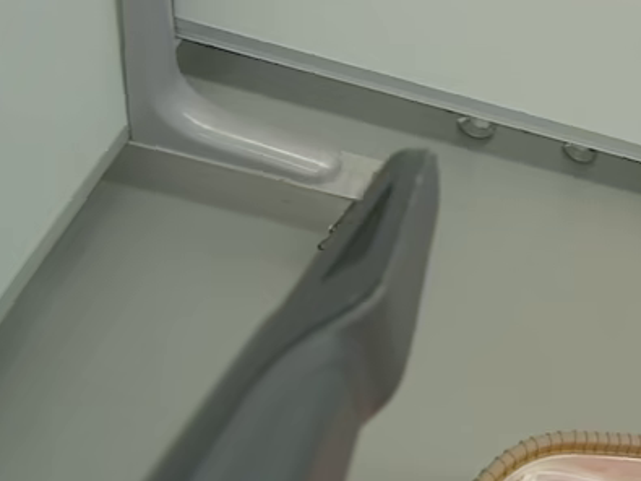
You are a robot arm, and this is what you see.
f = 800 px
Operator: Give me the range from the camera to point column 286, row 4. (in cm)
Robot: 66.7 cm
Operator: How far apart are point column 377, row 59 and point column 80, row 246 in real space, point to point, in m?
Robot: 0.265 m
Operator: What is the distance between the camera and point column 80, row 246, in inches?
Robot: 26.1 in
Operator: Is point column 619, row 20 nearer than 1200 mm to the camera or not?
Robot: yes
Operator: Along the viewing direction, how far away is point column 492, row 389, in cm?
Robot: 60.6 cm
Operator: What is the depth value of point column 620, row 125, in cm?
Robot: 66.5 cm
